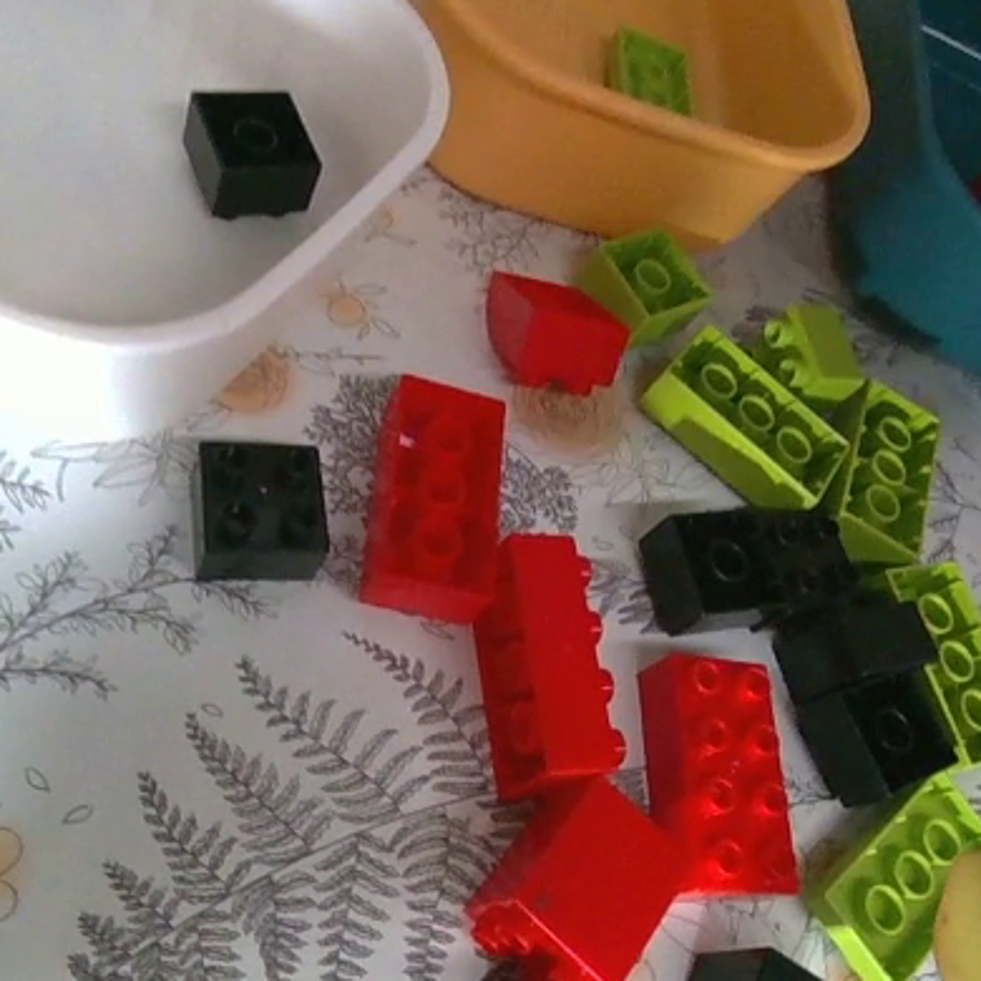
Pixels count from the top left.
Prompt: Is the long lime-green plastic brick at (x=730, y=413)'s pixel column index in the image lower than the black square lego at (x=260, y=491)'s?
Response: no

Prompt: Which piece, right or left, would the black square lego at (x=260, y=491) land in if the picture were sliced top to bottom at a point between the black square lego at (x=260, y=491) and the long lime-green plastic brick at (x=730, y=413)?
Response: left

